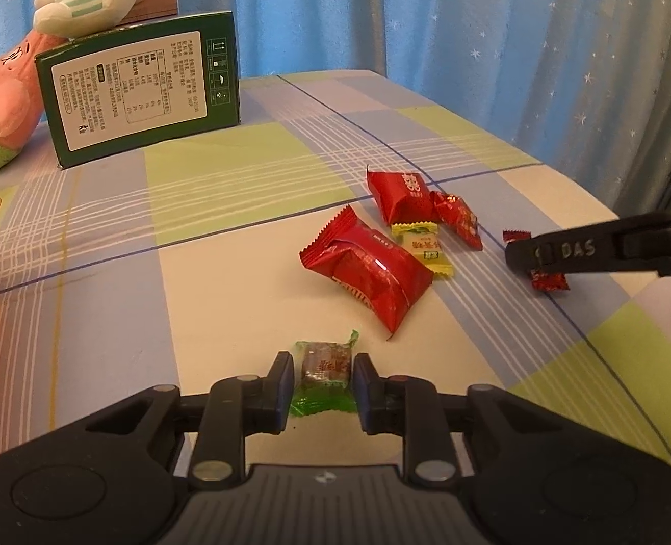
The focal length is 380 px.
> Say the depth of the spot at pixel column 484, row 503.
0.050 m
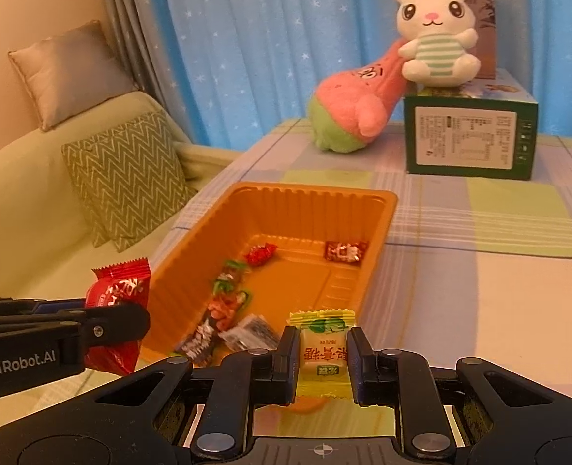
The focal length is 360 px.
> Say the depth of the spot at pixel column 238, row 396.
0.074 m
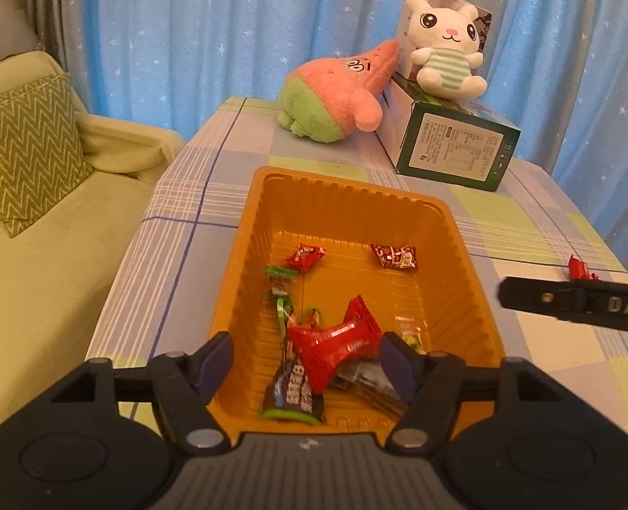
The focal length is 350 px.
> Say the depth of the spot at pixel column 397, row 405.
0.242 m
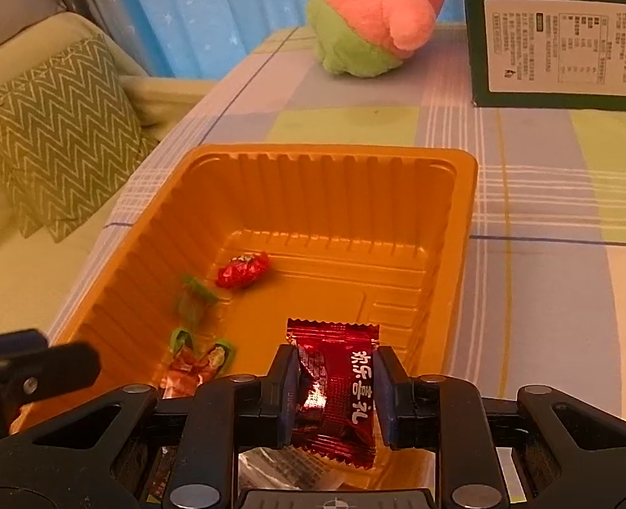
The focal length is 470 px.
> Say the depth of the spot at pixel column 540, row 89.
0.402 m
